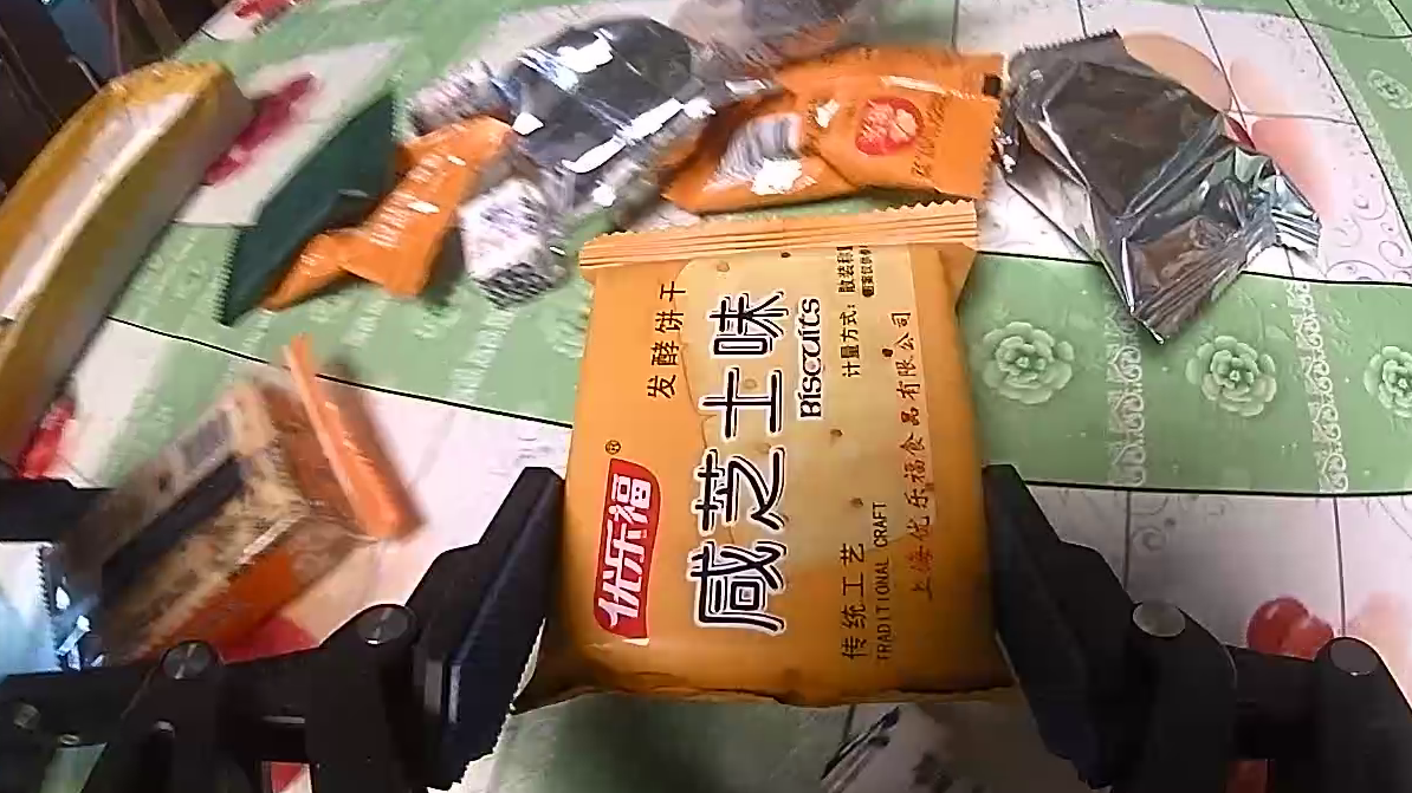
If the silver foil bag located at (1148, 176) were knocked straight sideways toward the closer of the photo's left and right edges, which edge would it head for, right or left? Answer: right
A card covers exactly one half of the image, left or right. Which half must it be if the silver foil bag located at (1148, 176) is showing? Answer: left
